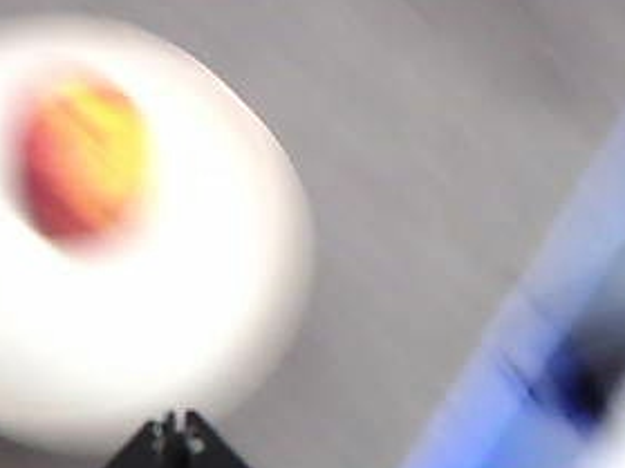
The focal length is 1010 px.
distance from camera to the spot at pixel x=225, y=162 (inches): 19.2
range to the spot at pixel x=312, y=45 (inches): 21.4
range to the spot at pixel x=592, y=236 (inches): 19.8
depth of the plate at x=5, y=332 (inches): 17.6
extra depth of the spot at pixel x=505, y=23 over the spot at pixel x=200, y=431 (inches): 17.1
